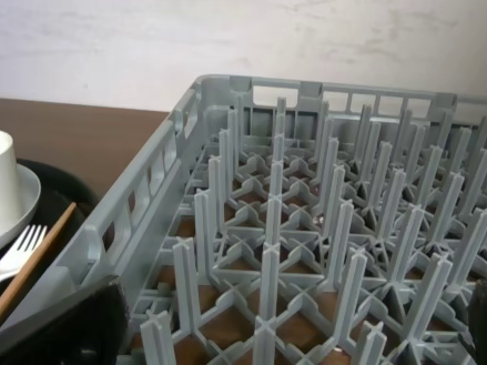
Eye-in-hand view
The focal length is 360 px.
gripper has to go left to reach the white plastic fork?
Yes

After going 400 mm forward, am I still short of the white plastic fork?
No

